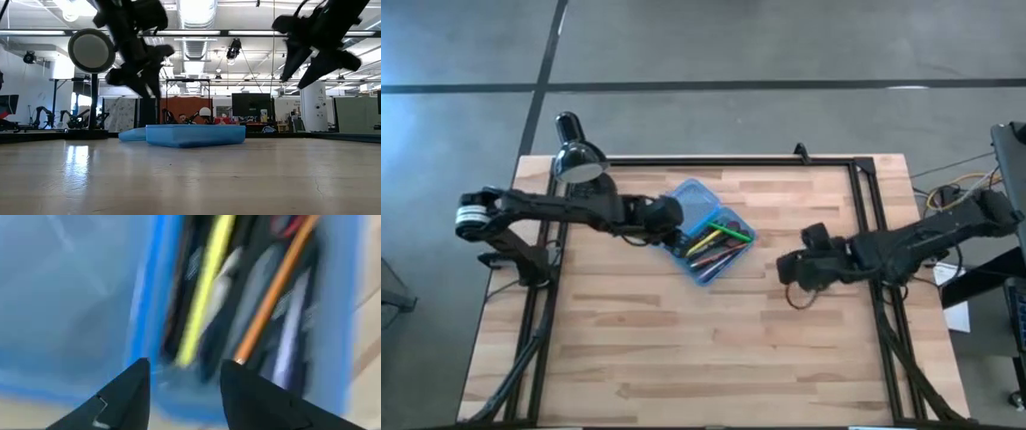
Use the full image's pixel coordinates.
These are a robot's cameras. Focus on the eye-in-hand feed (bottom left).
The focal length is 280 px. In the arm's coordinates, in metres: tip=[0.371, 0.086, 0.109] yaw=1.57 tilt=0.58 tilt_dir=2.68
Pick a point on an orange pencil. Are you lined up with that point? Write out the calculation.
Orange pencil: at (276, 288)
Where the gripper would land: (135, 369)
Offset right in the image ≈ 0.114 m
Offset up in the image ≈ 0.065 m
Image right, in the arm's axes = (cos(yaw), sin(yaw)) = (cos(1.57), sin(1.57)) = (0.001, 1.000)
Image up, in the arm's axes = (-sin(yaw), cos(yaw)) = (-1.000, 0.001)
Move = offset right × image right + offset up × image up = 0.114 × (0.001, 1.000) + 0.065 × (-1.000, 0.001) = (-0.065, 0.114) m
New position = tip + move = (0.371, 0.086) + (-0.065, 0.114) = (0.306, 0.200) m
Length of the move = √((-0.065)² + 0.114²) = 0.131 m
Lined up (within 0.02 m)? 0.131 ≥ 0.02, so no
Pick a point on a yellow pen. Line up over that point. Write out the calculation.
Yellow pen: at (206, 275)
Where the gripper would land: (135, 369)
Offset right in the image ≈ 0.051 m
Offset up in the image ≈ 0.070 m
Image right, in the arm's axes = (cos(yaw), sin(yaw)) = (cos(1.57), sin(1.57)) = (0.001, 1.000)
Image up, in the arm's axes = (-sin(yaw), cos(yaw)) = (-1.000, 0.001)
Move = offset right × image right + offset up × image up = 0.051 × (0.001, 1.000) + 0.070 × (-1.000, 0.001) = (-0.070, 0.051) m
New position = tip + move = (0.371, 0.086) + (-0.070, 0.051) = (0.301, 0.137) m
Length of the move = √((-0.070)² + 0.051²) = 0.087 m
Lined up before moving (within 0.02 m)? 0.087 ≥ 0.02, so no
